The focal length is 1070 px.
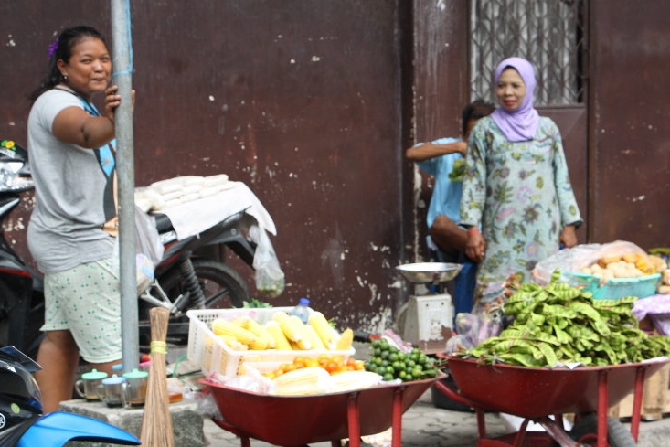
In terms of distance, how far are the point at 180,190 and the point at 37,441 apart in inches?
117

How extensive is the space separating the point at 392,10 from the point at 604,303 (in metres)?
3.29

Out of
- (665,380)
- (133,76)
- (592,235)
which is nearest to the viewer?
(665,380)

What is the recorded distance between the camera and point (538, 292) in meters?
4.69

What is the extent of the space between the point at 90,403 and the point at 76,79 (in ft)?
4.29

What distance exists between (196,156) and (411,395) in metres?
3.13

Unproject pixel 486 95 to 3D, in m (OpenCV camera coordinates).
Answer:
(1.06, -0.89, 7.47)

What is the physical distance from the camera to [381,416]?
13.3ft

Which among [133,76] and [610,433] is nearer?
[610,433]

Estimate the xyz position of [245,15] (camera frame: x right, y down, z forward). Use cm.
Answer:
(-57, -132, 686)

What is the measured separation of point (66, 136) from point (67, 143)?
15cm

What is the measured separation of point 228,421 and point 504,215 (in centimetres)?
228

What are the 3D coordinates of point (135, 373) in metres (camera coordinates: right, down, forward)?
(-0.75, 0.56, 4.06)

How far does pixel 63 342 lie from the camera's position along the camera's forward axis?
464cm

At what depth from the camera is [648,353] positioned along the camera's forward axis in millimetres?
4404

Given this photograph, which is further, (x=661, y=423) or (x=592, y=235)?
(x=592, y=235)

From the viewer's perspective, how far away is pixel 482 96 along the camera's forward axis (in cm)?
746

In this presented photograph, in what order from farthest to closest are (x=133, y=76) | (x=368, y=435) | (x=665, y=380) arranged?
(x=133, y=76)
(x=665, y=380)
(x=368, y=435)

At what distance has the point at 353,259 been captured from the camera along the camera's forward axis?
7.26 metres

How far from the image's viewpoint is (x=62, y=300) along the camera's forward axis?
444 centimetres

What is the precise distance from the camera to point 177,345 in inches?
250

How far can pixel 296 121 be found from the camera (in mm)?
7026

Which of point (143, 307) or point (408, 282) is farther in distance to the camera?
point (408, 282)
